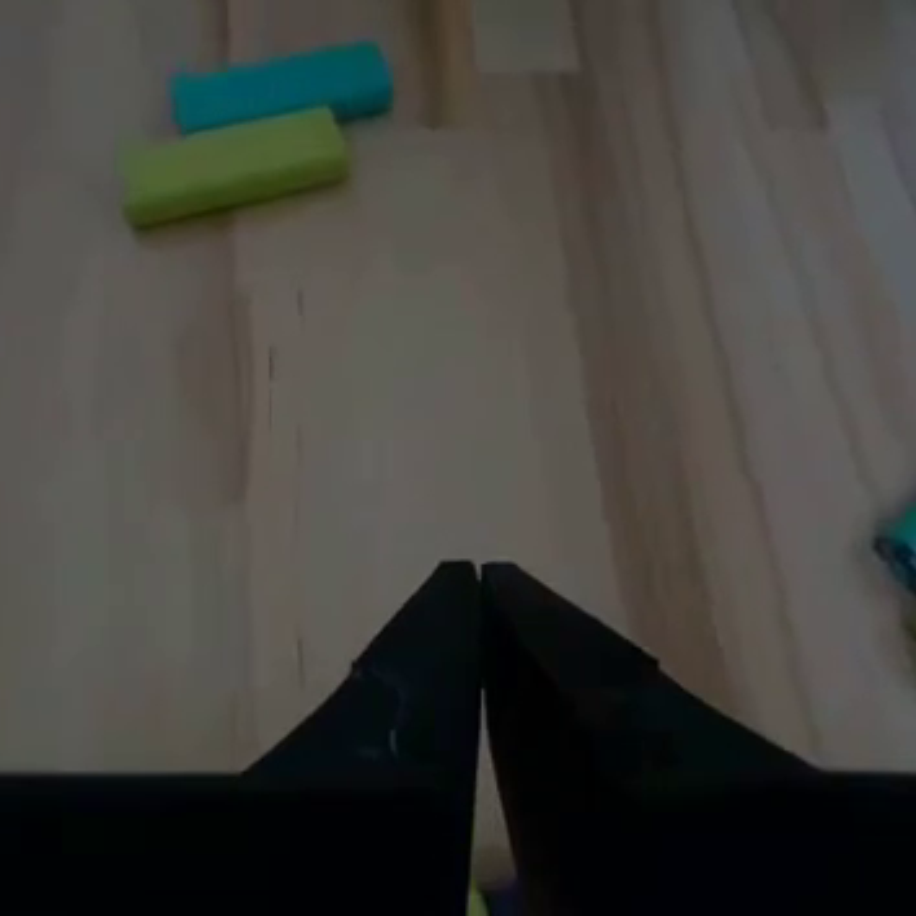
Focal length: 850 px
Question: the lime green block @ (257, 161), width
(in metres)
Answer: ~0.026 metres

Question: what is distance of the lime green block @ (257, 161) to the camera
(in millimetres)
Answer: ~280 millimetres

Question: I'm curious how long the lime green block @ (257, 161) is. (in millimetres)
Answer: ~74 millimetres

